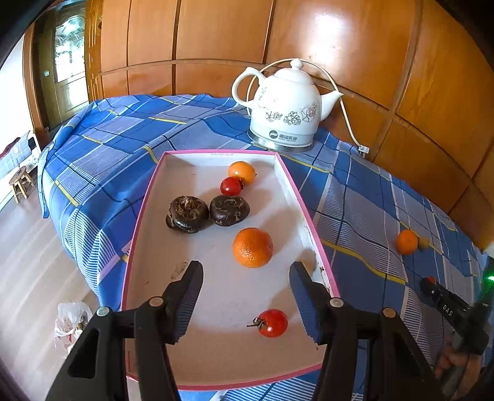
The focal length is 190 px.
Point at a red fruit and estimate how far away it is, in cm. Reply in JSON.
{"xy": [230, 187], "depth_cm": 24.2}
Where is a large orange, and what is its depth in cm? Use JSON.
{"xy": [253, 244], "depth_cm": 16.8}
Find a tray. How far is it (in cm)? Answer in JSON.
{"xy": [220, 354], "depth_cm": 12.8}
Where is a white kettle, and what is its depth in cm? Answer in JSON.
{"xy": [289, 107], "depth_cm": 30.5}
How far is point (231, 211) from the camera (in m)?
0.206
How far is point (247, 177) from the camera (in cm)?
25.9
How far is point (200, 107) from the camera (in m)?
0.517
